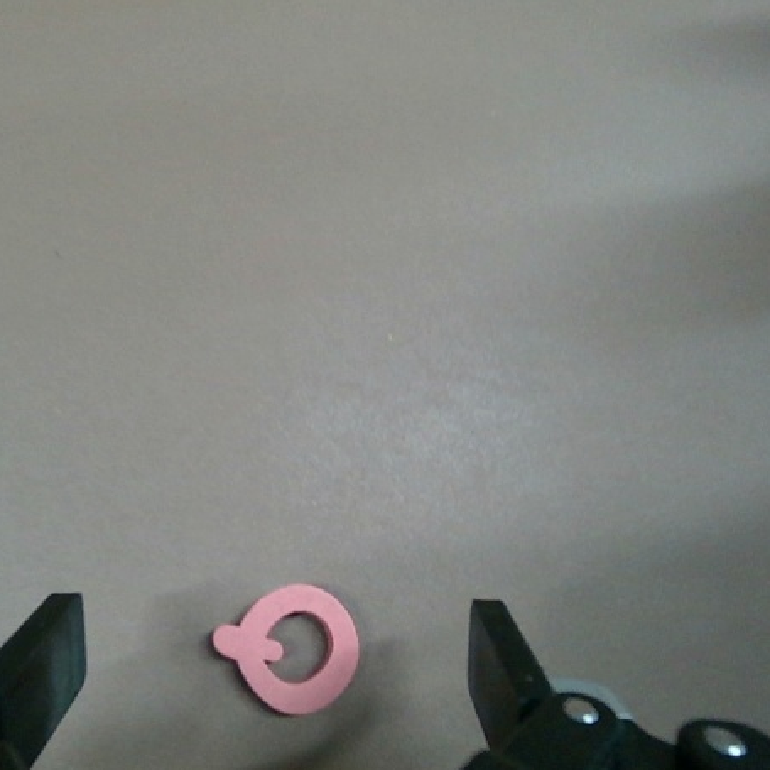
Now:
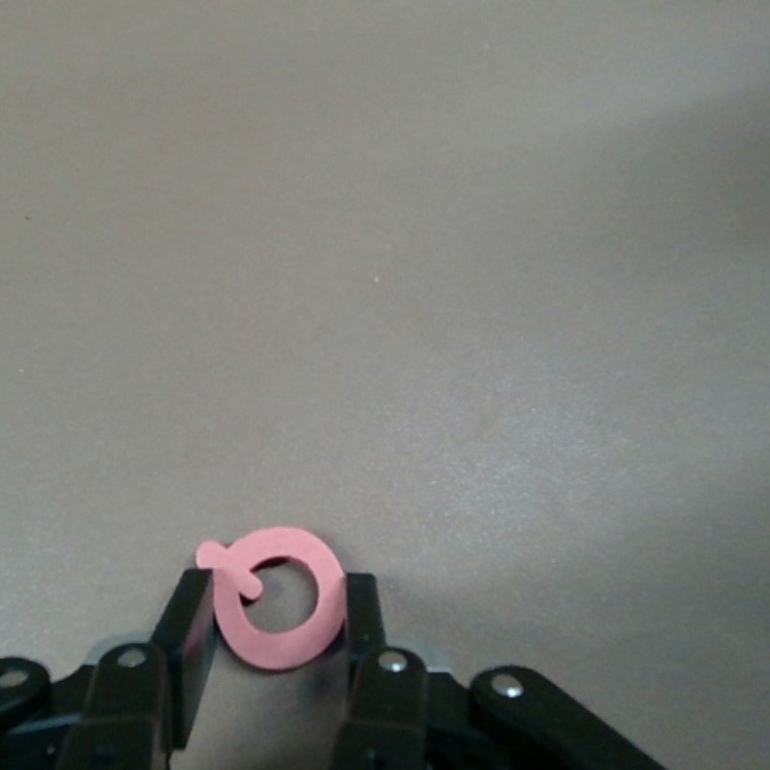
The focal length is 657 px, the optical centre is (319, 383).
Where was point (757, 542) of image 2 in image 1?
[705, 591]
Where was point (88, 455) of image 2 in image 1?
[116, 497]
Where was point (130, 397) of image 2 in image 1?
[156, 441]
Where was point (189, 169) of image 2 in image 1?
[211, 212]
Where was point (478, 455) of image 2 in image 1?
[475, 507]
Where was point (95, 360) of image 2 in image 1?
[121, 403]
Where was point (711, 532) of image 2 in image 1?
[668, 581]
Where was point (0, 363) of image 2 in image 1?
[26, 402]
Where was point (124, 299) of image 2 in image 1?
[148, 342]
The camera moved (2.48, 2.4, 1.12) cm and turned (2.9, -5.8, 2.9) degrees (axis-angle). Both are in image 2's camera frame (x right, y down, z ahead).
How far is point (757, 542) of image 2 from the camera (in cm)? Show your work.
Match in image 1: (705, 591)
Lens distortion: small
With the camera's turn undone = (705, 591) rotated by (-2.9, 5.8, -2.9) degrees = (821, 621)
Parallax in y = 621 - 542 = 79 px
Pixels from centre = 621 - 383 = 238 px
Depth = (focal length · move down - pixels from centre · move ahead) / parallax = (657 · 2.4 - 238 · 1.12) / 79 = (1576.8 - 266.56) / 79 = 1310.24 / 79 = 16.6 cm
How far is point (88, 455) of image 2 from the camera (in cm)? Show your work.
Match in image 1: (116, 497)
Lens distortion: small
With the camera's turn undone = (116, 497) rotated by (-2.9, 5.8, -2.9) degrees = (192, 537)
Parallax in x = 192 - 88 = 104 px
Pixels from centre = 192 - 319 = -127 px
Depth = (focal length · move right - pixels from centre · move ahead) / parallax = (657 · 2.48 - (-127) · 1.12) / 104 = (1629.36 - (-142.24)) / 104 = 1771.6 / 104 = 17.0 cm
